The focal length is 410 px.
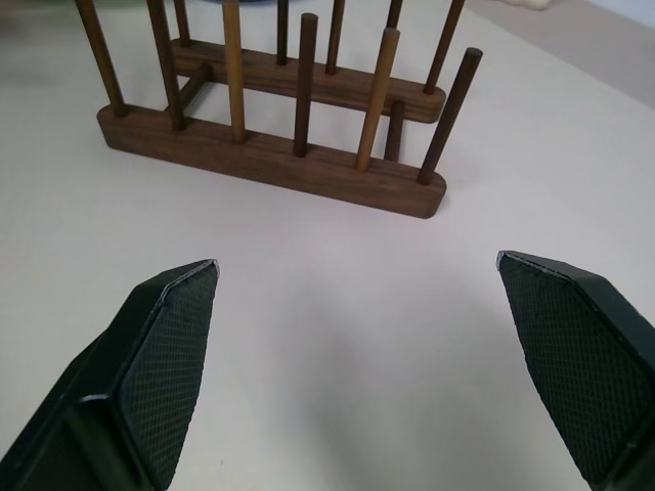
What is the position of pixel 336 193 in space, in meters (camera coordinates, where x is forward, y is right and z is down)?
(0.245, 0.008, -0.031)

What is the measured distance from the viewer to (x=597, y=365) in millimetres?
66

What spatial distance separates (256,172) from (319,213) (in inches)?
1.82

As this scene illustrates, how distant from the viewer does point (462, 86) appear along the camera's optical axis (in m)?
0.19

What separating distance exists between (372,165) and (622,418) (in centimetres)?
19.5

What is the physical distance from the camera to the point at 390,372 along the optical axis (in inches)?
6.77

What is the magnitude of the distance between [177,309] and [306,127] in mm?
167

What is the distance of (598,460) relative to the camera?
6.6cm

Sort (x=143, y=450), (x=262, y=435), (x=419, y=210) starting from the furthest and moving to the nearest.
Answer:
(x=419, y=210) → (x=262, y=435) → (x=143, y=450)

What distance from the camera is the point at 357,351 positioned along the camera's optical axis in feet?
0.58

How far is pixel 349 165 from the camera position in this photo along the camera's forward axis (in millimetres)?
240

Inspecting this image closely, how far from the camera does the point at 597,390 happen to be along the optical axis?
0.217 ft

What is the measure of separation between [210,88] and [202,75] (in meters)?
0.01

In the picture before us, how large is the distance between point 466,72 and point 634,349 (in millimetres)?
156

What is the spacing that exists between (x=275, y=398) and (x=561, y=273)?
0.12 meters

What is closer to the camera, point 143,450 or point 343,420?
point 143,450

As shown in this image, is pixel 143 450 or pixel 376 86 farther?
pixel 376 86

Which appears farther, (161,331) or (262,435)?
(262,435)

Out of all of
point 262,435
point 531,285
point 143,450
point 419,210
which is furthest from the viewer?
point 419,210

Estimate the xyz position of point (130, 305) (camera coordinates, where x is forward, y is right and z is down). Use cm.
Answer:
(6.9, -3.3, 1.1)

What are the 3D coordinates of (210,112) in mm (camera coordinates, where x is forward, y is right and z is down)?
(297, -83, -98)

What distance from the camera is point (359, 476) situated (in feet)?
0.49

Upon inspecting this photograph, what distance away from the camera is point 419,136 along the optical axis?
307 mm
